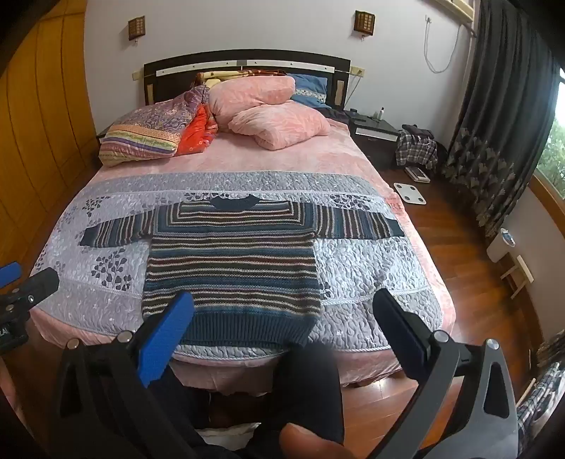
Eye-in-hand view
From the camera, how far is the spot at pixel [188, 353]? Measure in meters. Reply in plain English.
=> Estimated at 0.42 m.
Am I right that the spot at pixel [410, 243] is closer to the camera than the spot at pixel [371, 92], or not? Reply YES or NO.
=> YES
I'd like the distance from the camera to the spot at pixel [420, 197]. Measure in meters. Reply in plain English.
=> That's 1.77 m.
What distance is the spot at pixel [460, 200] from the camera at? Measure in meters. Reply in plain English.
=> About 1.78 m.
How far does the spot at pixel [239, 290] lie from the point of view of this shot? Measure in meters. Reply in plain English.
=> I'd say 0.55 m.
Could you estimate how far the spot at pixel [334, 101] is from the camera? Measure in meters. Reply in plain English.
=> The spot at pixel [334, 101] sits about 1.74 m away.
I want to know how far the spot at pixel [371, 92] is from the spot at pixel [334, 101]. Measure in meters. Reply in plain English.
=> I get 0.44 m.
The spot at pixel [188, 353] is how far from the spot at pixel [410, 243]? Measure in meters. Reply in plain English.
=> Around 0.83 m.
